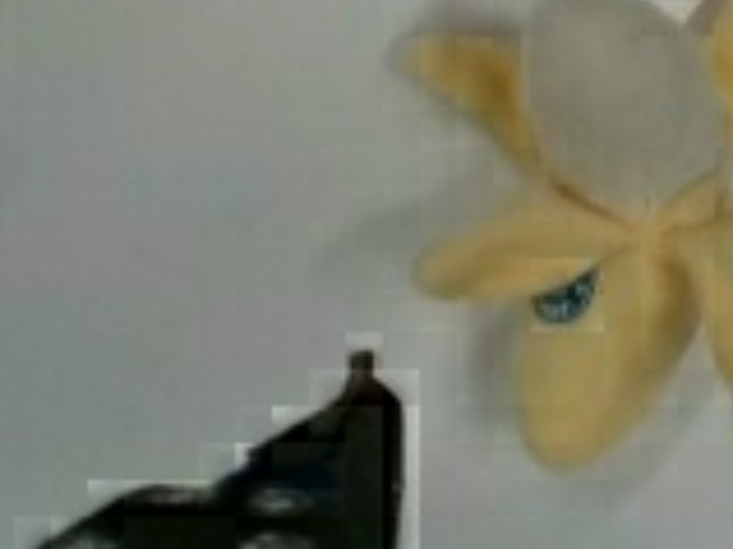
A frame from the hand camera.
Estimate how far from the lens the banana @ (x=629, y=214) is. [inches] Return JSON.
Answer: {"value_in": 12.4}
What is the depth value of the spot at (x=435, y=200), in inches? Return JSON.
Answer: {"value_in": 13.1}
The spot at (x=343, y=297) — depth, in inches? Return JSON.
Answer: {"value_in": 13.1}
The spot at (x=126, y=136) is how far from the camera, in inches? Return JSON.
Answer: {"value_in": 13.4}
Along the viewing direction, how far away is the spot at (x=200, y=311), in inches? Return JSON.
Answer: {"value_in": 13.3}
Depth of the spot at (x=57, y=380) from the viewer, in inches? Return JSON.
Answer: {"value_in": 13.4}
What depth does the camera see the spot at (x=606, y=399) at, in inches? Return JSON.
Answer: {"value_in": 12.7}
